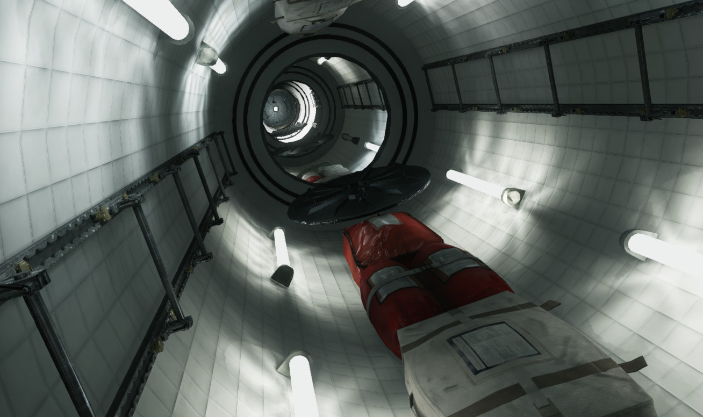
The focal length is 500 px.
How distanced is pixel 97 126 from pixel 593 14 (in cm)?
451

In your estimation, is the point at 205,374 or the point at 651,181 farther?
the point at 651,181

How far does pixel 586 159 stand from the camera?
18.4 ft

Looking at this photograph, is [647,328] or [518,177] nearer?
[647,328]

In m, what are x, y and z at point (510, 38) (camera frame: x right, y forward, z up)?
(1.87, 6.35, 2.03)

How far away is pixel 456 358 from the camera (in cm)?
363

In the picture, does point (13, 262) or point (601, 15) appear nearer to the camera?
point (13, 262)

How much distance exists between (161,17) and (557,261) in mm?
4604

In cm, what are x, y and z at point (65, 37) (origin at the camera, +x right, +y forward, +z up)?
(-135, 223, 81)

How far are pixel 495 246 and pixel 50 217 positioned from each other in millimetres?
5535

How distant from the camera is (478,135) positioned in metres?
7.84

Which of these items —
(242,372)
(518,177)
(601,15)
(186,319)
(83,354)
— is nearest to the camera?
(83,354)

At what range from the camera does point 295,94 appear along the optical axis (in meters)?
18.7

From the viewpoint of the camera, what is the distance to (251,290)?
16.7ft

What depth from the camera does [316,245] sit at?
8.33m

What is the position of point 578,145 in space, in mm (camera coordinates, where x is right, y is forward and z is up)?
(2405, 5737, 661)

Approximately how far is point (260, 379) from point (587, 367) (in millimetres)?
2265

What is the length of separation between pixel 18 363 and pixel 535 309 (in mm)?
3681

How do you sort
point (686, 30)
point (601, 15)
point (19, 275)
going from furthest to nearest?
point (601, 15) → point (686, 30) → point (19, 275)

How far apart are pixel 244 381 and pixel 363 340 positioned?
2144 mm

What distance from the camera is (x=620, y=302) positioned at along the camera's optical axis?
15.4 feet

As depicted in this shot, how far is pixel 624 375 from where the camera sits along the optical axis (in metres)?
3.41

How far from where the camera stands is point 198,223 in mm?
5034
